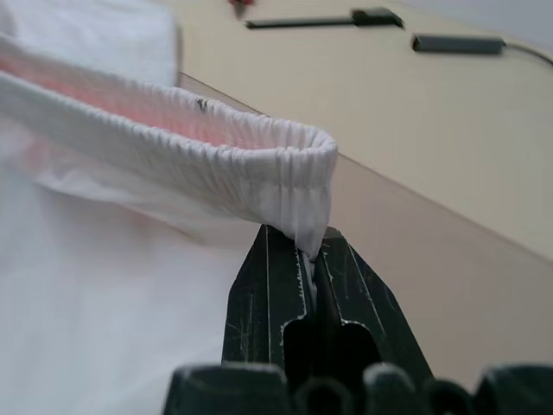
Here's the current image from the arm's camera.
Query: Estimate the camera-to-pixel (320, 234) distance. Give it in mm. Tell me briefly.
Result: It's roughly 69 millimetres from the lens.
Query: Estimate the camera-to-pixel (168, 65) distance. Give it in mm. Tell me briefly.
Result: It's roughly 372 millimetres from the lens.
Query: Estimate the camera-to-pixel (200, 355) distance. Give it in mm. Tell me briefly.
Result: It's roughly 166 millimetres from the lens.
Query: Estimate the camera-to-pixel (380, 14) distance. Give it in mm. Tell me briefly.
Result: It's roughly 527 millimetres from the lens.
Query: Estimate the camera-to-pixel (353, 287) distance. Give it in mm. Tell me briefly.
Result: It's roughly 63 millimetres from the lens.
